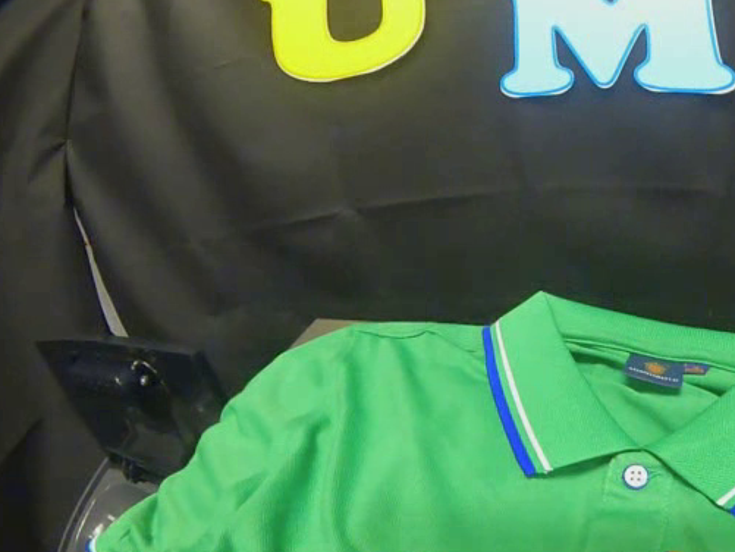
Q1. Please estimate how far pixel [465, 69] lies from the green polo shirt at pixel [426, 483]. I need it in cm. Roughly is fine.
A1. around 72 cm

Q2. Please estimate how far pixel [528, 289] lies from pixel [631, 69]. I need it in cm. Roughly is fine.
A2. around 45 cm

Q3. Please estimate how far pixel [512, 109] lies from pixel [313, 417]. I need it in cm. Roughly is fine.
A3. around 65 cm

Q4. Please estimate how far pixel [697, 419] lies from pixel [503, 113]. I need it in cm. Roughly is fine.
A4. around 67 cm

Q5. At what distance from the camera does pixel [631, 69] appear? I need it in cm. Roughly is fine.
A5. around 57 cm

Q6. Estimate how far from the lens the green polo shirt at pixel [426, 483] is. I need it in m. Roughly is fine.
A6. around 0.16 m

